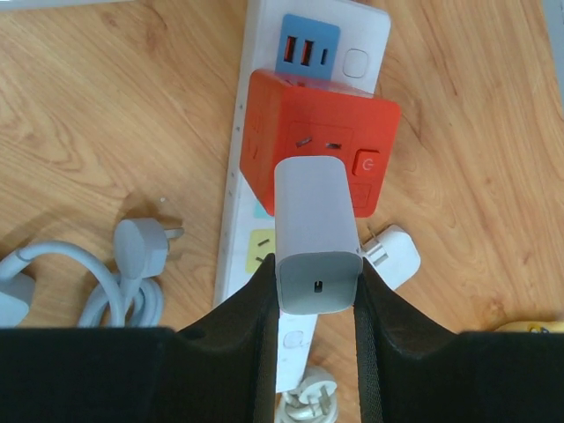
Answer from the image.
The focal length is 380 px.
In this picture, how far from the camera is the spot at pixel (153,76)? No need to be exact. 22 cm
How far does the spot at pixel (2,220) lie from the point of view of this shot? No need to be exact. 23 cm
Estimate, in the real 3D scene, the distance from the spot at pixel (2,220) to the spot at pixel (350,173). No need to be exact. 19 cm
